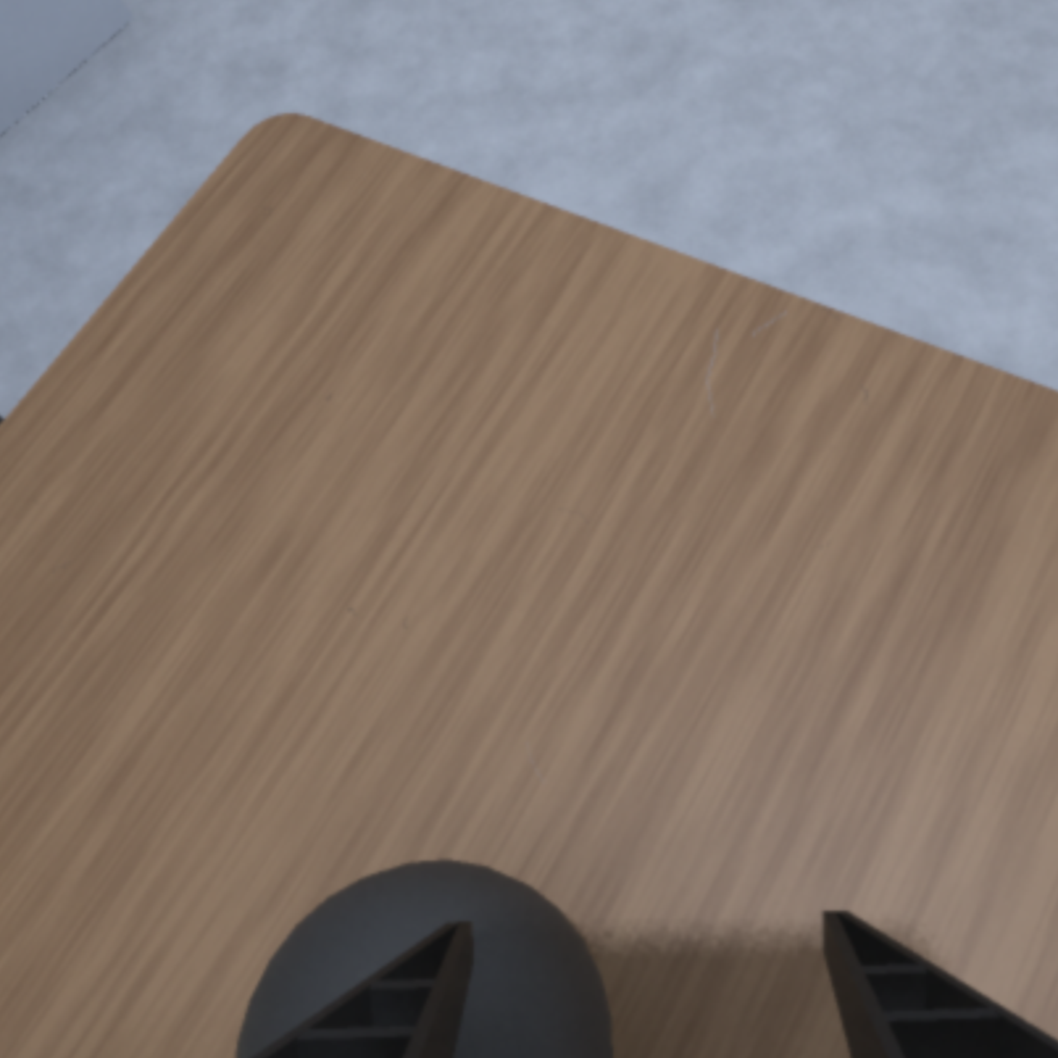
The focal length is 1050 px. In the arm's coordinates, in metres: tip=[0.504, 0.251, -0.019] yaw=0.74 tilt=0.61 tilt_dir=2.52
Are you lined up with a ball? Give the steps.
Ball: at (511, 1022)
Going straight down, the gripper lands at: (695, 955)
Error right in the image ≈ -0.021 m
Error up in the image ≈ -0.010 m
Image right, in the arm's axes = (cos(yaw), sin(yaw)) = (cos(0.74), sin(0.74)) = (0.738, 0.674)
Image up, in the arm's axes = (-sin(yaw), cos(yaw)) = (-0.674, 0.738)
Move = error right · image right + error up · image up = -0.021 · (0.738, 0.674) + (-0.010) · (-0.674, 0.738) = (-0.009, -0.022) m
New position = tip + move = (0.504, 0.251) + (-0.009, -0.022) = (0.495, 0.229) m
Length of the move = √((-0.009)² + (-0.022)²) = 0.024 m
Lined up (within 0.02 m)? 0.024 ≥ 0.02, so no
